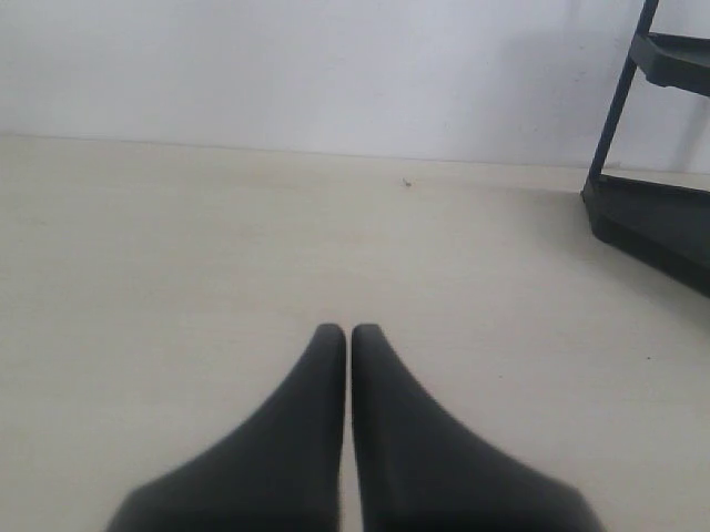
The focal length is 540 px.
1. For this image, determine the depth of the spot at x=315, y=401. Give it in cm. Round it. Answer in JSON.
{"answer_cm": 8}
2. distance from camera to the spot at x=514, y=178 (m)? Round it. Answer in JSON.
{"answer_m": 0.66}
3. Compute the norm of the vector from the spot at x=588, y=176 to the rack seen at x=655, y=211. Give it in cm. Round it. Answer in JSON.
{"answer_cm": 9}
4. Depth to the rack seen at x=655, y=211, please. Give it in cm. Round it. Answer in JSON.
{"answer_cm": 57}
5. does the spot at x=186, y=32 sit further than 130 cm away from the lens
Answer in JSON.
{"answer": false}
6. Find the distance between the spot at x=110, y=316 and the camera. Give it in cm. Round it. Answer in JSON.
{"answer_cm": 41}
